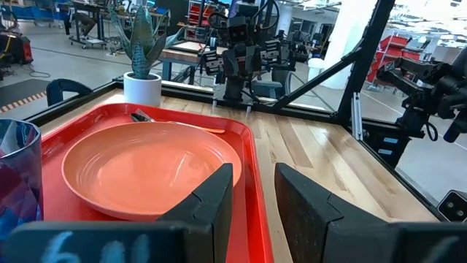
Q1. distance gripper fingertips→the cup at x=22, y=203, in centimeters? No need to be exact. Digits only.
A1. 22

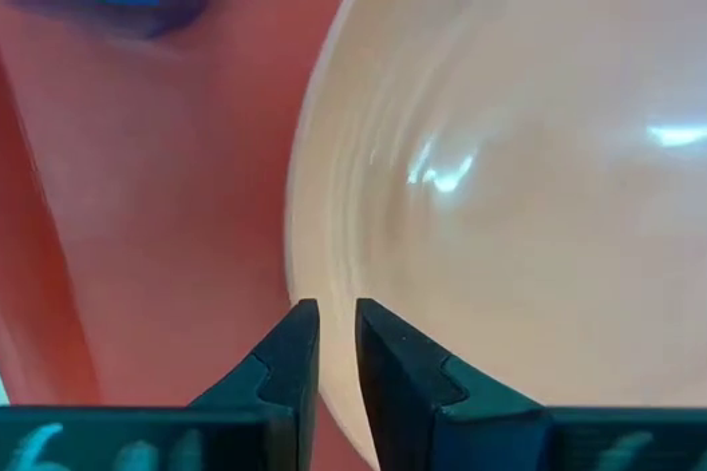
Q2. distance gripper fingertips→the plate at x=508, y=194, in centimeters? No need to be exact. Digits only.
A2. 9

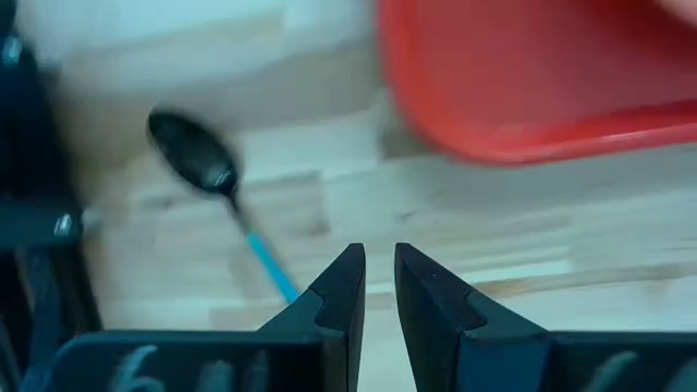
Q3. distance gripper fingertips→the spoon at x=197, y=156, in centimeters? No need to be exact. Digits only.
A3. 16

